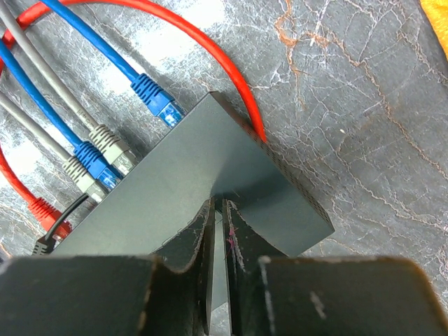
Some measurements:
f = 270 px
- What is the separation between the fingertips and the red plug at (43, 210)?
A) 7.8 cm
B) 12.9 cm
- B)
